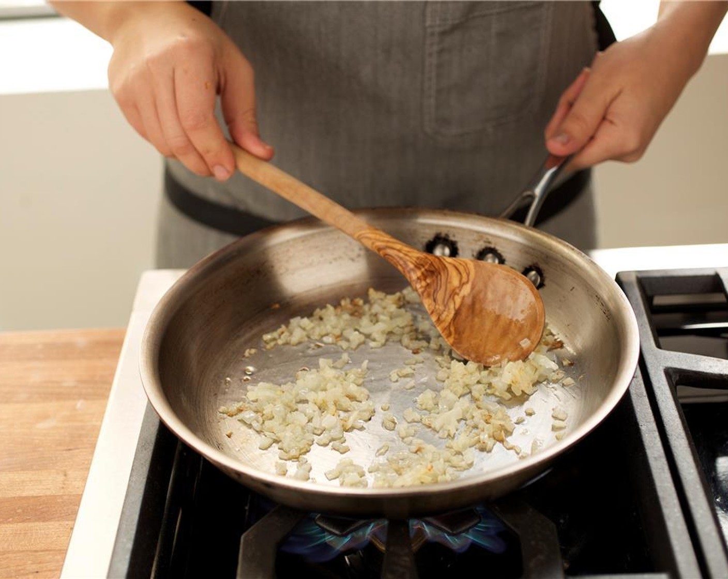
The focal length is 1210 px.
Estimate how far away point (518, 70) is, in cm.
78.4
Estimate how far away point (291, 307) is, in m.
0.72
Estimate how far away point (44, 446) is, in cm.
63.3
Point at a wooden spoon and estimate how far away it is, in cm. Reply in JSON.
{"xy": [440, 283], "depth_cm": 66.0}
